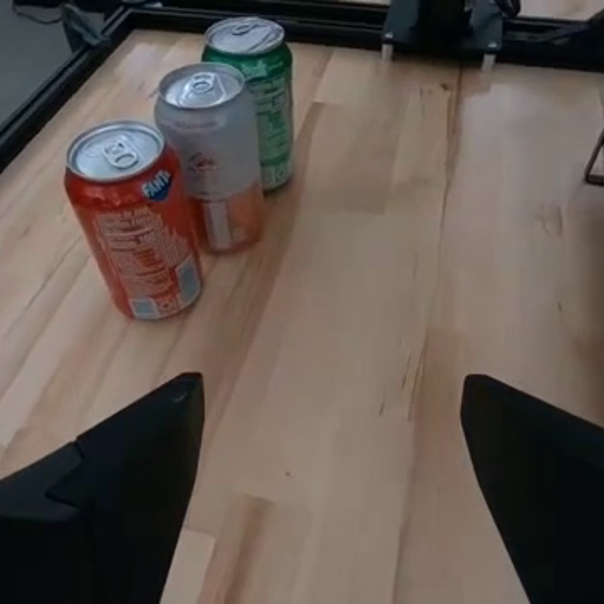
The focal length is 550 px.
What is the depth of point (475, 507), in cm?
29.2
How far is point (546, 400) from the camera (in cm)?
33.1
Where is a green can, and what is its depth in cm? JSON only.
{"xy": [245, 39], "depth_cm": 36.8}
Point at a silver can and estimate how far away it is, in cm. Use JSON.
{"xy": [205, 108], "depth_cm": 32.5}
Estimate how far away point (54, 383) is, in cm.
34.6
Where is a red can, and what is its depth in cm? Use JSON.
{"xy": [123, 175], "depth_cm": 28.5}
